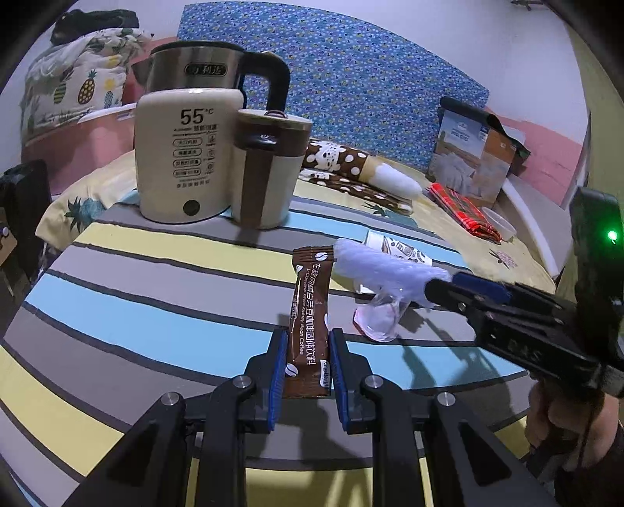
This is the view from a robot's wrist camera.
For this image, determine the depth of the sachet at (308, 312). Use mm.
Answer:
around 126 millimeters
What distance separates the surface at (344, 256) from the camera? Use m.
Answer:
around 0.223 meters
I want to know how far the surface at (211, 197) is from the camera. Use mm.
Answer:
around 259 millimeters
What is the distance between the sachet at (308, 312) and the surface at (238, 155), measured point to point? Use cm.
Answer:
around 19.3 centimeters
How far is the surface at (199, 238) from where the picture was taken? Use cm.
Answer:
around 24.1 centimeters
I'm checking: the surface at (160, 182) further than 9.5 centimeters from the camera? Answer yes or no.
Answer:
yes
